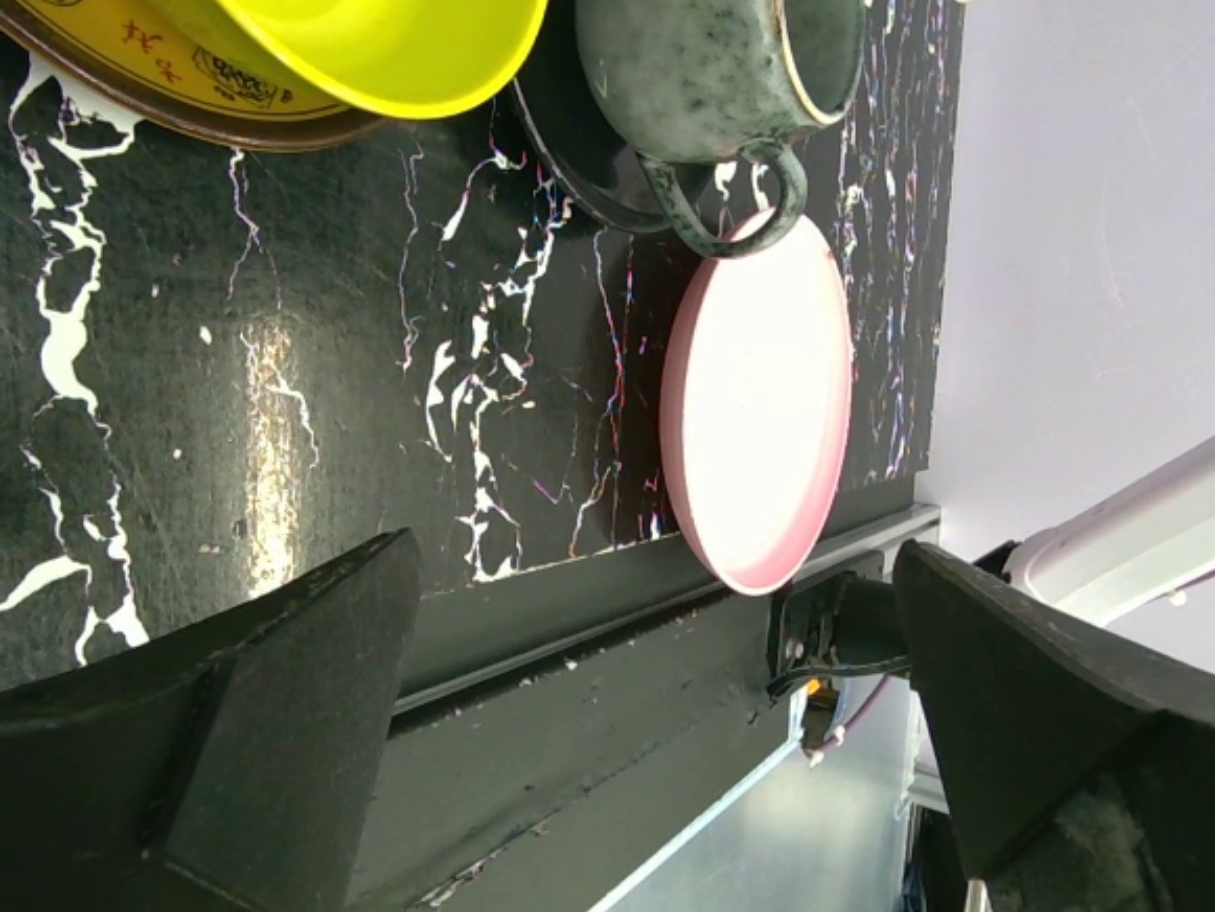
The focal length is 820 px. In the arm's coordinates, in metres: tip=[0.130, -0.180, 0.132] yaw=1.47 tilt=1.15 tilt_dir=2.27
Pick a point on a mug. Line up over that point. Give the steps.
Mug: at (722, 49)
Going straight down, the gripper lands at: (260, 482)
Gap right in the picture ≈ 0.114 m
Gap up in the picture ≈ 0.128 m
Picture right, in the arm's axes = (cos(yaw), sin(yaw)) = (cos(1.47), sin(1.47)) = (0.101, 0.995)
Picture up, in the arm's axes = (-sin(yaw), cos(yaw)) = (-0.995, 0.101)
Move = gap right * picture right + gap up * picture up = 0.114 * (0.101, 0.995) + 0.128 * (-0.995, 0.101) = (-0.116, 0.126) m
Goal = tip + move = (0.130, -0.180) + (-0.116, 0.126) = (0.014, -0.054) m
Distance to move = sqrt((-0.116)^2 + 0.126^2) = 0.171 m
Lined up to begin with (within 0.02 m)? 0.171 >= 0.02, so no
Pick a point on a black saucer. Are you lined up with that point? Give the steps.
Black saucer: at (597, 168)
Going straight down, the gripper lands at: (260, 482)
Gap right in the picture ≈ 0.135 m
Gap up in the picture ≈ 0.101 m
Picture right, in the arm's axes = (cos(yaw), sin(yaw)) = (cos(1.47), sin(1.47)) = (0.101, 0.995)
Picture up, in the arm's axes = (-sin(yaw), cos(yaw)) = (-0.995, 0.101)
Move = gap right * picture right + gap up * picture up = 0.135 * (0.101, 0.995) + 0.101 * (-0.995, 0.101) = (-0.087, 0.145) m
Goal = tip + move = (0.130, -0.180) + (-0.087, 0.145) = (0.043, -0.035) m
Distance to move = sqrt((-0.087)^2 + 0.145^2) = 0.169 m
Lined up (within 0.02 m)? 0.169 >= 0.02, so no
